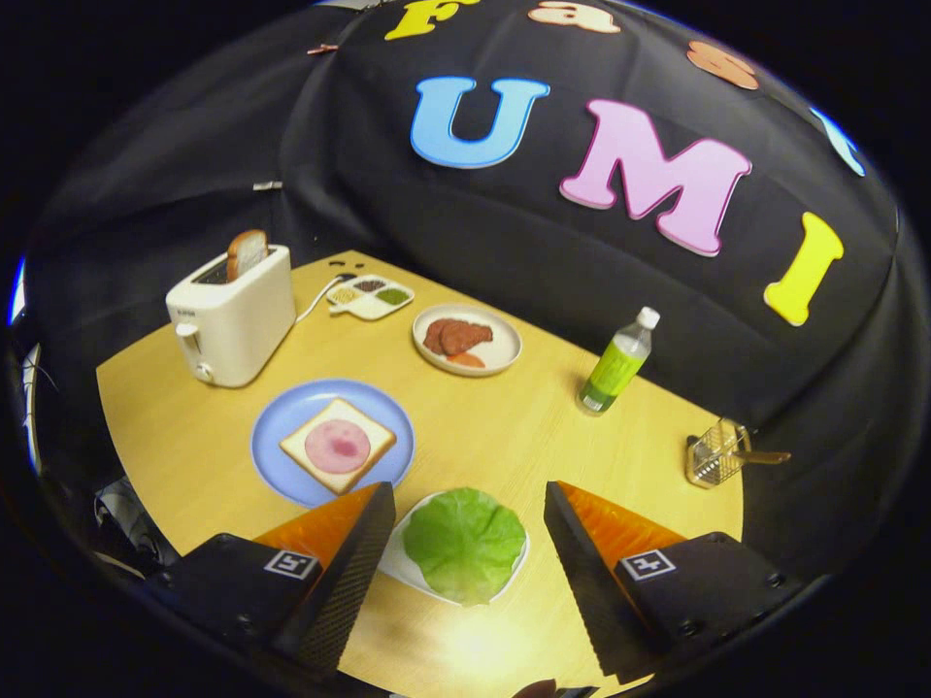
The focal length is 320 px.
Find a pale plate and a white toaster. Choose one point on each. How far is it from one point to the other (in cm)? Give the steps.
Pale plate: at (502, 360), depth ≈ 54.6 cm
White toaster: at (231, 319), depth ≈ 30.6 cm
Gap across the image ≈ 35.3 cm
Depth gap = 54.6 - 30.6 = 24.0 cm
Straight-line distance = √(gap across the image² + depth gap²) = √(35.3² + 24.0²) = 42.7 cm
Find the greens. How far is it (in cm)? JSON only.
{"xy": [464, 542], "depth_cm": 27.2}
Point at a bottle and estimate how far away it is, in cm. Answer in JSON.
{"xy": [618, 363], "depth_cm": 42.7}
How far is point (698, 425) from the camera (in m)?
0.507
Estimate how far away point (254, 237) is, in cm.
34.6
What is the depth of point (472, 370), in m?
0.493
